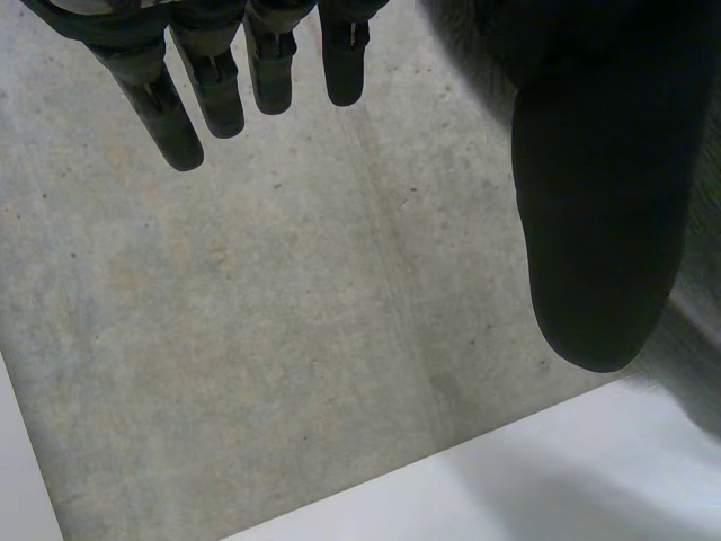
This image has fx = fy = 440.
**Okay, the point at (535,396) versus the point at (441,523): which one's closer to the camera?**
the point at (441,523)

**What's the length of the vector from the point at (604,453) to the point at (156,467)?**
64.2 cm

**camera to the point at (156,467) distance pls**
64.8 cm

**how far away is the point at (113,262) from the camera in this shot**
64.1 cm

**Tell me how far into the scene the point at (326,324) sits, measured from the camera.**
69.7 cm

**How far off is the point at (363,369) from whoever took this picture?**
70.7 cm

**please estimate depth for the point at (604,453)**
60.6 cm

